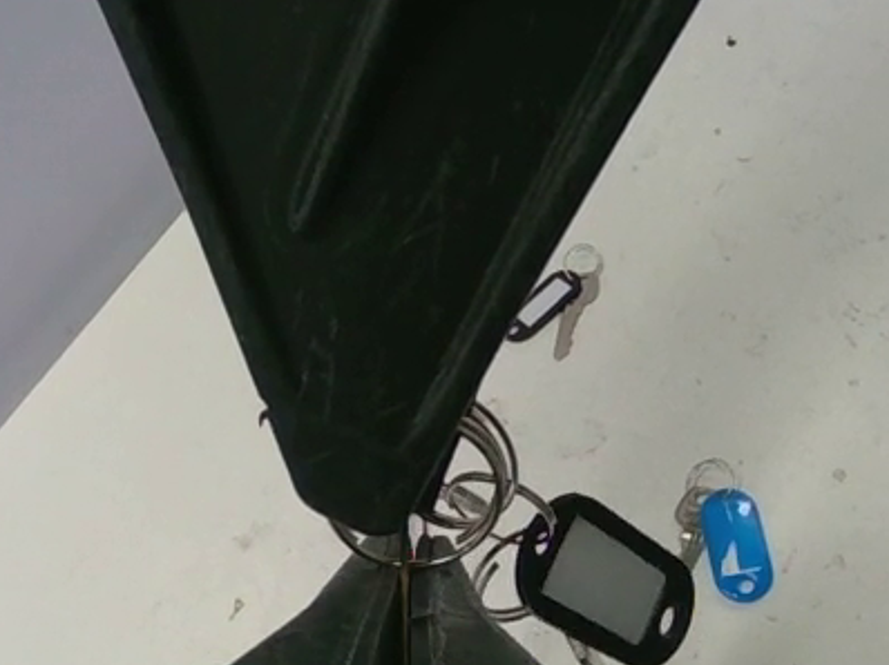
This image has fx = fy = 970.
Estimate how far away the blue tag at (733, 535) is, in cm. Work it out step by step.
Actual size ≈ 4.6 cm
Opposite edges: (723, 489), (748, 600)
Apparent size = sqrt((748 - 723)^2 + (600 - 489)^2) = 114 px
Depth = focal length * actual size / apparent size = 970 * 4.6 / 114 = 39.1 cm
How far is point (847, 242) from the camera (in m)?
0.434
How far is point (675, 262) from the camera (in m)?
0.472
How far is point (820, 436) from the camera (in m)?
0.389
